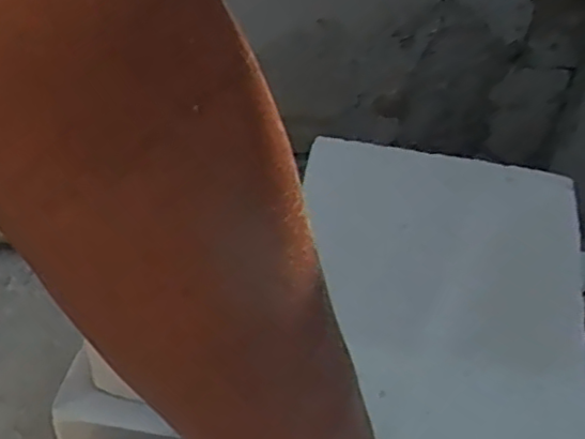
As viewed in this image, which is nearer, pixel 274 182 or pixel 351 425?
pixel 274 182

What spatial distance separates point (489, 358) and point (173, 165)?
1.081 feet

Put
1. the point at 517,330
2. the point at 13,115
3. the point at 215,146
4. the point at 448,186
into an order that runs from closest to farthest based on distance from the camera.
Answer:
the point at 13,115
the point at 215,146
the point at 517,330
the point at 448,186

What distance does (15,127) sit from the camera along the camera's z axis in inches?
6.60

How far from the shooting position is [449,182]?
21.28 inches

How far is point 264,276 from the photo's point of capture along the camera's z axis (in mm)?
210

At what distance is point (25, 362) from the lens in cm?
99.1

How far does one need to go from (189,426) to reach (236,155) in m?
0.108

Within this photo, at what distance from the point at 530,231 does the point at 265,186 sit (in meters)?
0.366

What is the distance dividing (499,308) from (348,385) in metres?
0.253

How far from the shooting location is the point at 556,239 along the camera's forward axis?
0.512 metres

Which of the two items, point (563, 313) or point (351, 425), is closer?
point (351, 425)

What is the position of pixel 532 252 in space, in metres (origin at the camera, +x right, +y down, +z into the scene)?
(0.175, 0.024, 0.508)

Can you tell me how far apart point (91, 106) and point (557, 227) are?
1.406ft

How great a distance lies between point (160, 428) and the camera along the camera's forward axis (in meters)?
0.597

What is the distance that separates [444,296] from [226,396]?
299 millimetres

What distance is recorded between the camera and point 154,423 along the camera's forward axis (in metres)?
0.599

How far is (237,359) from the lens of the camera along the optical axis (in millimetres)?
217

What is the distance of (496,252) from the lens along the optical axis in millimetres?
504

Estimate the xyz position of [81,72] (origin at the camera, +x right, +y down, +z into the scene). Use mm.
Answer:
(-50, -35, 163)

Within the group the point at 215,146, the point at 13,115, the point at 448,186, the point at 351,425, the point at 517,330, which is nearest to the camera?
the point at 13,115

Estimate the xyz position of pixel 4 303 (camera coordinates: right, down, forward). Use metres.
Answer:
(-0.454, 0.132, 1.082)

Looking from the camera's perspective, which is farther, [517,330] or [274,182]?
[517,330]
